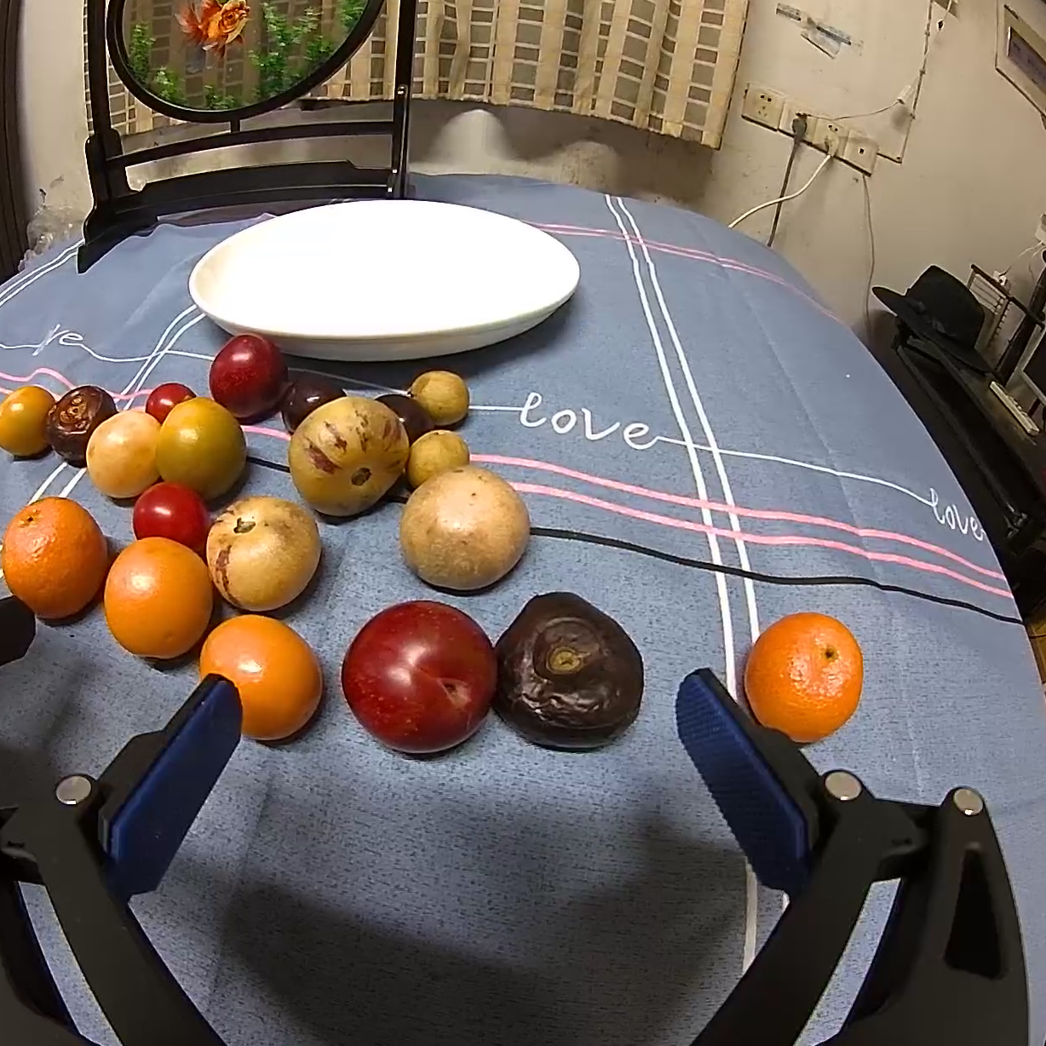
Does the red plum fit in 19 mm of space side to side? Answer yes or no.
No
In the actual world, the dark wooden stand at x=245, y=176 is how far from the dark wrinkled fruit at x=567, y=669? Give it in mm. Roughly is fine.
543
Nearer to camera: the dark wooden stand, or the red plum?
red plum
